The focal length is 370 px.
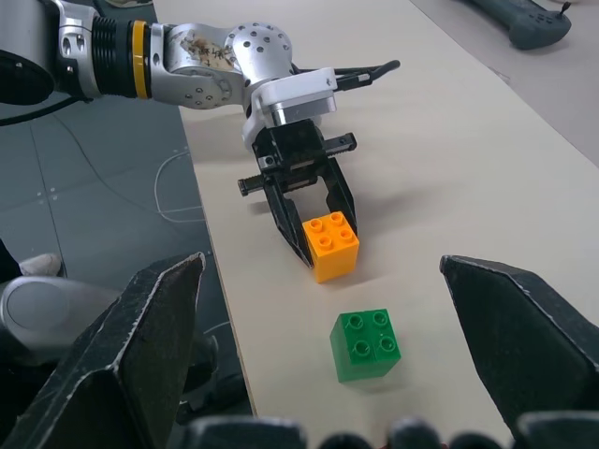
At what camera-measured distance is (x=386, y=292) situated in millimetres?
270

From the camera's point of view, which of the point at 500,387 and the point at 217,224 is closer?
the point at 500,387

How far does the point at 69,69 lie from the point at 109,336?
288mm

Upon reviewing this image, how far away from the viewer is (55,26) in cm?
27.0

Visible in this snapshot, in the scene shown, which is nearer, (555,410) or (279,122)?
(555,410)

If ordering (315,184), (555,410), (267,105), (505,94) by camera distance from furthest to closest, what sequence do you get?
(505,94), (315,184), (267,105), (555,410)

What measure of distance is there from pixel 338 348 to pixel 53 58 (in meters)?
0.290

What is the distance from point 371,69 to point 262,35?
9.4 cm

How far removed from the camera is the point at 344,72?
1.000 feet

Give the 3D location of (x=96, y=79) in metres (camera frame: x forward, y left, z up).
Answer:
(0.286, 0.155, 0.114)

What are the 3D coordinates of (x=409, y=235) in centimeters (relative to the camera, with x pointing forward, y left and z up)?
(30.2, -9.3, -0.8)

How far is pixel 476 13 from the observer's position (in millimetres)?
575

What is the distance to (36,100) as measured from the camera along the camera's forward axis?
27.5 centimetres

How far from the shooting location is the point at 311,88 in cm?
24.1

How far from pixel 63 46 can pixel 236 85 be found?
5.05 inches

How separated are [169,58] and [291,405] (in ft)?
0.869

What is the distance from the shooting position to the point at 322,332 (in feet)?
0.818

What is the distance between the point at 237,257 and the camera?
28.0cm

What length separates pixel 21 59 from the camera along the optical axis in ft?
0.811

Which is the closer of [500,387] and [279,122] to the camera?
[500,387]

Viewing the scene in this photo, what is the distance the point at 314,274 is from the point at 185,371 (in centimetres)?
19.6

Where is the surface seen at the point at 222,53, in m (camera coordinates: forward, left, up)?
(0.288, 0.058, 0.135)

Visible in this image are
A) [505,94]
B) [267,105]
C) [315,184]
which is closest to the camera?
[267,105]
